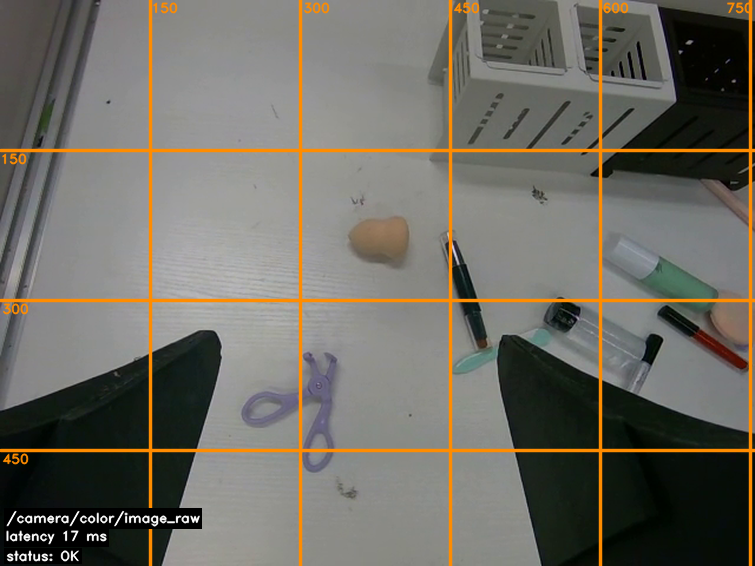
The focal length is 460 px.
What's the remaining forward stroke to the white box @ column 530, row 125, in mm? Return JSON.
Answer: {"result_mm": 311}
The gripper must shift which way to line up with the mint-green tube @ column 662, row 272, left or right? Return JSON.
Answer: {"result": "right"}
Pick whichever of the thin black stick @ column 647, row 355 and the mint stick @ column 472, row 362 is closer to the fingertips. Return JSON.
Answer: {"result": "mint stick"}
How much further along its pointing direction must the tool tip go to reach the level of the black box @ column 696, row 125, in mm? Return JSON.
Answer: {"result_mm": 307}
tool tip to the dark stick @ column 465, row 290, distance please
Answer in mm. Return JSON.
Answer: {"result_mm": 307}
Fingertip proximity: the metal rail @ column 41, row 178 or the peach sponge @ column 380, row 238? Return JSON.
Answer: {"result": "peach sponge"}
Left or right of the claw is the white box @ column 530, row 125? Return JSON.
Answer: {"result": "right"}
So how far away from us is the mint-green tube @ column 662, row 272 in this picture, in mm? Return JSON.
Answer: {"result_mm": 460}
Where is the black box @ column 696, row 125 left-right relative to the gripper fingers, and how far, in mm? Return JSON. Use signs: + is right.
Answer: {"right_mm": 305}
